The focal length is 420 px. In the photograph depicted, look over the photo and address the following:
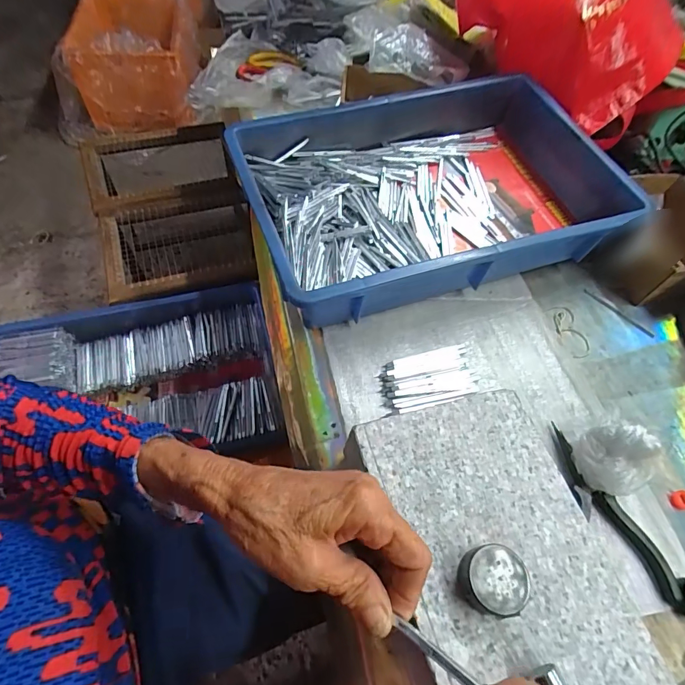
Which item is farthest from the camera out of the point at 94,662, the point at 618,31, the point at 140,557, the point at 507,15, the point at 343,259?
the point at 507,15

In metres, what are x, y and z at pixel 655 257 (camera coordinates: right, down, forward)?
(0.371, -0.101, 0.493)

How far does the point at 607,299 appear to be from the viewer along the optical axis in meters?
0.52

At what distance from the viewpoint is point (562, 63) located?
1.798 ft

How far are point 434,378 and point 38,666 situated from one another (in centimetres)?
35.3

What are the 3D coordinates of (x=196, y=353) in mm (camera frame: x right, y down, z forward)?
(-239, 19, 684)

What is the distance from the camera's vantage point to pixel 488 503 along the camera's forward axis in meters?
0.29

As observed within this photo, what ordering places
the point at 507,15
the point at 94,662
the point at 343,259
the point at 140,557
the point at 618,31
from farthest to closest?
the point at 507,15 → the point at 618,31 → the point at 343,259 → the point at 140,557 → the point at 94,662

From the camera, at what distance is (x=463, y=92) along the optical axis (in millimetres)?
575

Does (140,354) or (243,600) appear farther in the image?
(140,354)

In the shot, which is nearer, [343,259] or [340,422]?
[340,422]

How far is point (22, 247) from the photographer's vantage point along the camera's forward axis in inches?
48.94

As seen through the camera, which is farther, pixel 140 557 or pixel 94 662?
pixel 140 557

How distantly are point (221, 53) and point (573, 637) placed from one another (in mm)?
980

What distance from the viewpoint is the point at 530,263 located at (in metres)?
0.49

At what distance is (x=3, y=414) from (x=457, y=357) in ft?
1.26

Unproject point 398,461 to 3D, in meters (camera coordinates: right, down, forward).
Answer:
(0.041, 0.087, 0.304)

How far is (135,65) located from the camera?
1.50m

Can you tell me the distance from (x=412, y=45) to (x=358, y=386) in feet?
1.67

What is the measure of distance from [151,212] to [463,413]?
803 millimetres

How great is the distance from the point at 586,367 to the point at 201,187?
841mm

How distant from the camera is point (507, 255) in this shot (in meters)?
0.44

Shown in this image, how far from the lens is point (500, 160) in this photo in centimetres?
61.0
